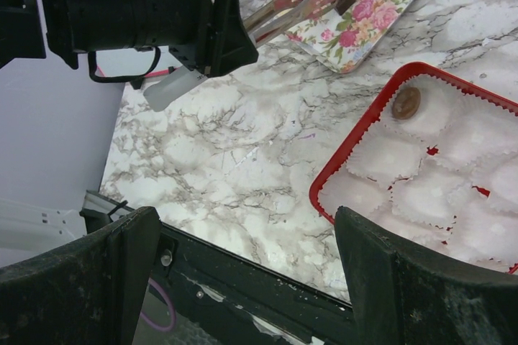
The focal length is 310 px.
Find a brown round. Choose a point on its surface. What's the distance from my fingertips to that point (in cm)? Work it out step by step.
Where the fingertips would meet: at (245, 214), depth ≈ 14.9 cm
Brown round: at (406, 104), depth ≈ 34.1 cm
Ahead = object depth − fingertip depth = 34.1 − 14.9 = 19.2 cm
Right of the fingertips ≈ 17.0 cm
Down from the fingertips ≈ -9.6 cm
Straight-line distance = √(ahead² + right² + down²) = √(19.2² + 17.0² + (-9.6)²) = 27.4 cm
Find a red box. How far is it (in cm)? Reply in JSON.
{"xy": [416, 68], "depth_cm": 31.3}
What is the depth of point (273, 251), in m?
0.436
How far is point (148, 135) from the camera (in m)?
0.671
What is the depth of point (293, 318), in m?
0.402
